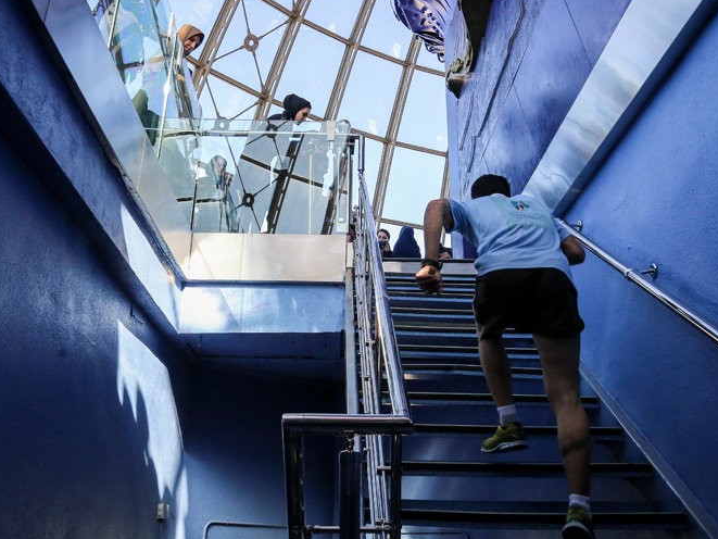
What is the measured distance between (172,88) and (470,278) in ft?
9.74

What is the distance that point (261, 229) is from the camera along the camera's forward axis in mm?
6210

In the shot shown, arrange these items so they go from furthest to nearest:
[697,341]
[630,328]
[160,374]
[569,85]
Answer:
[160,374] → [569,85] → [630,328] → [697,341]

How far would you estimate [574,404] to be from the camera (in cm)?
247

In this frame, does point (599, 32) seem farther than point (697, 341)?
Yes

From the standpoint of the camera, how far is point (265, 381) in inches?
282

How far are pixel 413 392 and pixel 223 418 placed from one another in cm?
383

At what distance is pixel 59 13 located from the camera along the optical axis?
10.0 feet

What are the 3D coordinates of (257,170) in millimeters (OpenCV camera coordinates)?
(-949, -933, 6448)

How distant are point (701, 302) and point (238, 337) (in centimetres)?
393

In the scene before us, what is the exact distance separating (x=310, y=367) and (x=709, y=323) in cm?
465

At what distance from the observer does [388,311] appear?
2581mm

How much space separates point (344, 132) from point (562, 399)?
15.1 ft

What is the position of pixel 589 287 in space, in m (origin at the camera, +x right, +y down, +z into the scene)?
(1.31, 0.10, 4.03)

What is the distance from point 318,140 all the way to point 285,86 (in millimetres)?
8640

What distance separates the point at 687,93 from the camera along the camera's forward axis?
2915 millimetres

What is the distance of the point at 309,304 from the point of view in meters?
5.85

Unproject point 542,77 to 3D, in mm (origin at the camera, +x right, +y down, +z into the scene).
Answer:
(1293, -1357, 4918)

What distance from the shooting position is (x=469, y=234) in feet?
9.88

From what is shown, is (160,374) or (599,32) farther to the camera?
(160,374)

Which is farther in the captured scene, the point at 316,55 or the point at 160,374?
the point at 316,55

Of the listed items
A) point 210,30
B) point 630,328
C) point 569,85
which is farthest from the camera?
point 210,30

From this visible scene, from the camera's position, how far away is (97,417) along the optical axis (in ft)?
13.3
